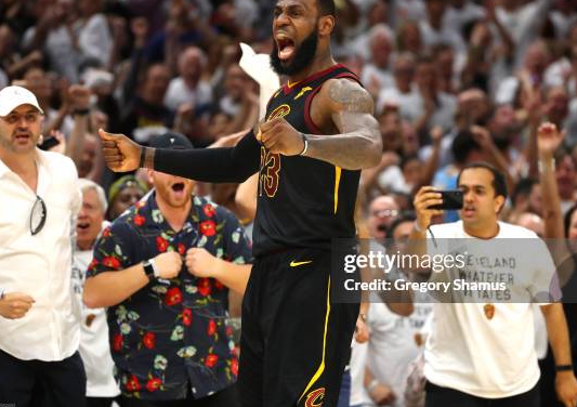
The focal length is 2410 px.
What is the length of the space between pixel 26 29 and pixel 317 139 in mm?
15571

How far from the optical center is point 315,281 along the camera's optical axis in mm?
9073

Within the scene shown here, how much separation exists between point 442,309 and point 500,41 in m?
14.6

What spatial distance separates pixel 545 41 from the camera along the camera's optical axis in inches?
1047

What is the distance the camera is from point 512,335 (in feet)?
40.7

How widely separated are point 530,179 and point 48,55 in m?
6.18

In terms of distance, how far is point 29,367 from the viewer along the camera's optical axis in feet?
37.7

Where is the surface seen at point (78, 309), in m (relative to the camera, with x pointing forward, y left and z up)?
(12.12, 1.06, -0.53)

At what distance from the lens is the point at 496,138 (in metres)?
21.3

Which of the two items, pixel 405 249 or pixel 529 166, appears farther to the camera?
pixel 529 166

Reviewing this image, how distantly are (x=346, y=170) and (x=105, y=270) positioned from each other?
3.19 m

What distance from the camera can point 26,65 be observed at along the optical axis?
19.9m

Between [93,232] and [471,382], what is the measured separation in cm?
305

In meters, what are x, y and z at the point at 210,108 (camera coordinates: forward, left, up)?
(22.54, 0.73, 0.89)

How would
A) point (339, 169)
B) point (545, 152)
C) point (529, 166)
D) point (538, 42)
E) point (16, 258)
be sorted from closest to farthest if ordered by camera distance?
point (339, 169) < point (16, 258) < point (545, 152) < point (529, 166) < point (538, 42)

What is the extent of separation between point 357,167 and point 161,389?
3702 millimetres

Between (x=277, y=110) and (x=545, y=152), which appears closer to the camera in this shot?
(x=277, y=110)

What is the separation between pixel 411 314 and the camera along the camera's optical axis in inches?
613

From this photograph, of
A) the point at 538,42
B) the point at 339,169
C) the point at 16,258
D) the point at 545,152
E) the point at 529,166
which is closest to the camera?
the point at 339,169

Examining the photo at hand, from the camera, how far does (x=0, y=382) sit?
11.2 meters

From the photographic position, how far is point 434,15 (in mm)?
27925

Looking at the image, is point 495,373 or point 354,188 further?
point 495,373

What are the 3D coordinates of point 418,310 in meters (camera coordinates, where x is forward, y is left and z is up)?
(15.88, -0.86, -0.70)
